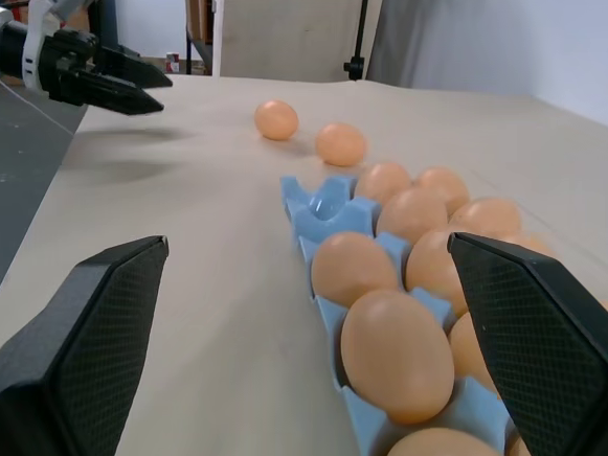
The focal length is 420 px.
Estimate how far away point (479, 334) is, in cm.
9.0
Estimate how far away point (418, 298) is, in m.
0.196
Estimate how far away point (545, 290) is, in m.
0.069
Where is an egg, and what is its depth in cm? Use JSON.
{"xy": [395, 348], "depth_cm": 15.5}
